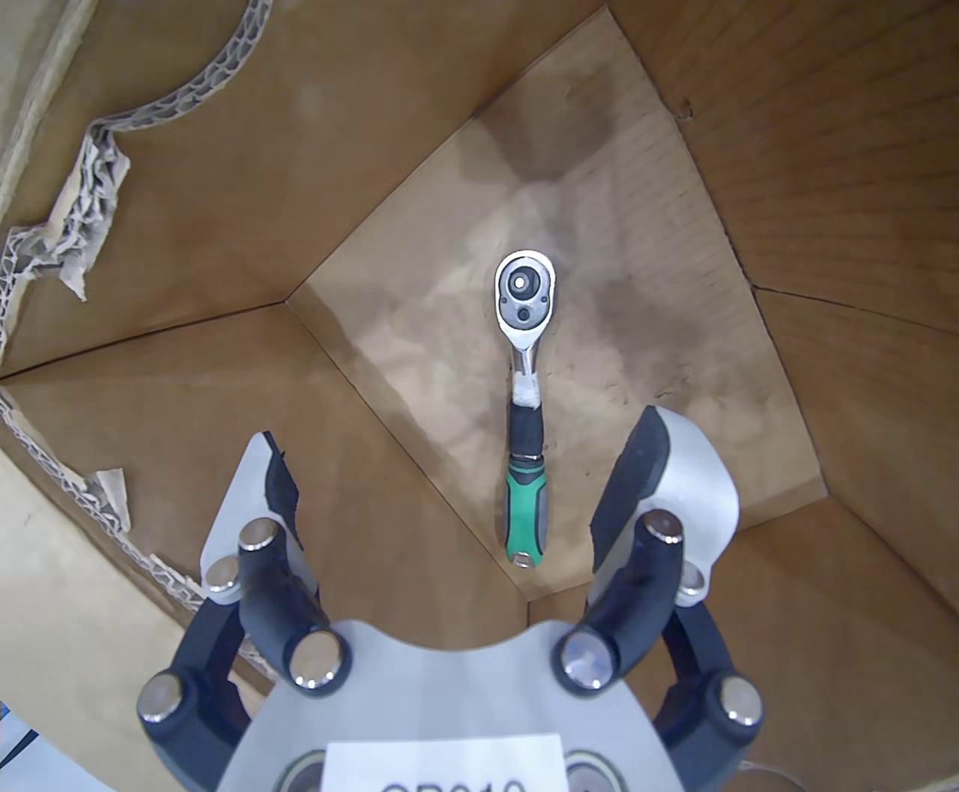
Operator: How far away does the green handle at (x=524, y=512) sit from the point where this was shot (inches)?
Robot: 9.2
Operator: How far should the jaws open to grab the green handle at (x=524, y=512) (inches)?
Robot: 1.1
